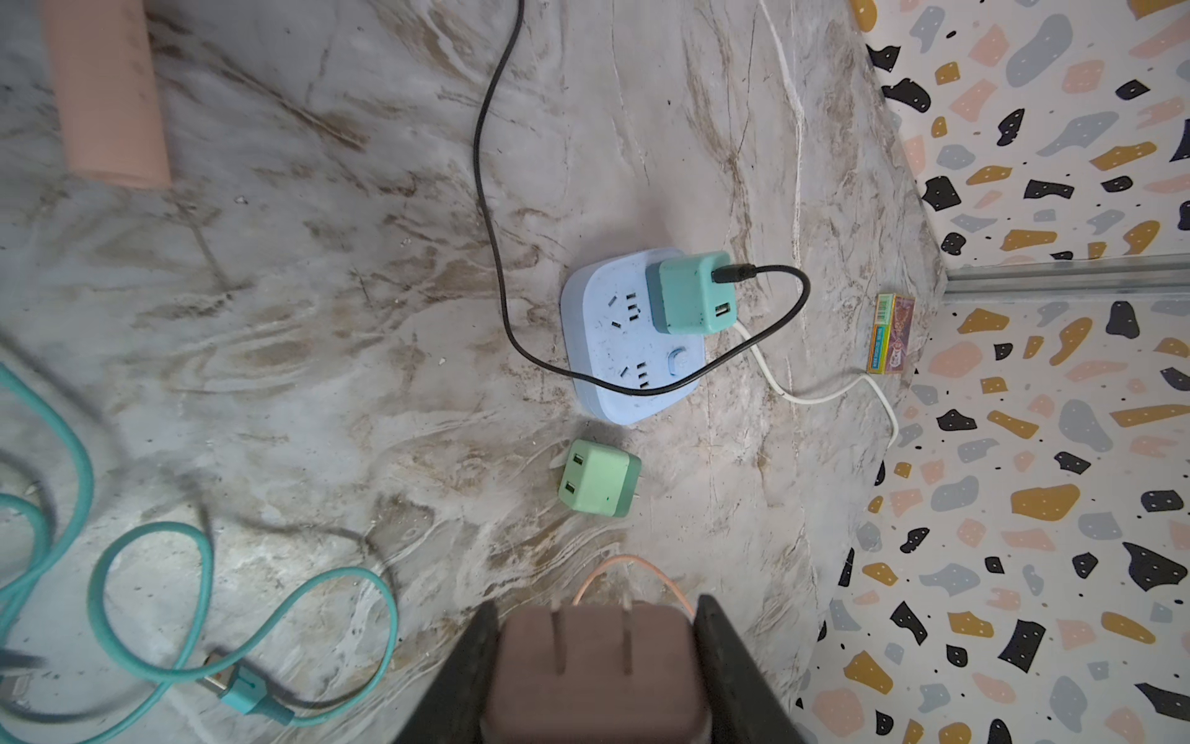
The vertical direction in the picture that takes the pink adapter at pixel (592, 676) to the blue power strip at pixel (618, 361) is up.
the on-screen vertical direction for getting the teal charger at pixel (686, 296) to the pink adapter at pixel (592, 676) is down
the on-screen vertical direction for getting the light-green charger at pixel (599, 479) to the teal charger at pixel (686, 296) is up
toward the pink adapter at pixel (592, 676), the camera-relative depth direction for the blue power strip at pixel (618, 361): closer
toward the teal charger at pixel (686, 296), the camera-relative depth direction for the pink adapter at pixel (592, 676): farther
